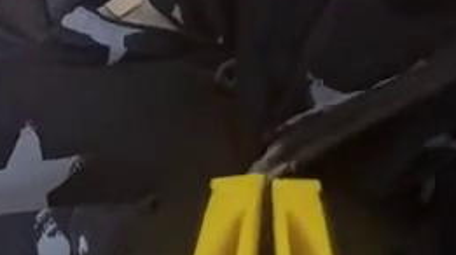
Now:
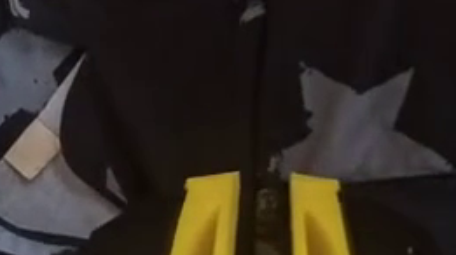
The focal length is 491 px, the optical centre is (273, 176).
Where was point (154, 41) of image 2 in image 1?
out of view
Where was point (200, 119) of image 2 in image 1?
out of view
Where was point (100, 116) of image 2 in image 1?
out of view
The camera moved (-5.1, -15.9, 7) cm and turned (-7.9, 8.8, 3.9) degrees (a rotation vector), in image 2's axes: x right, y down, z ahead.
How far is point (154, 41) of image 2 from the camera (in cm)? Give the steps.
Match in image 1: out of view, so can't triangulate
Depth ~ 22.0 cm
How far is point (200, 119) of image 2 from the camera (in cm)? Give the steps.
Match in image 1: out of view, so can't triangulate
Depth ~ 20.9 cm
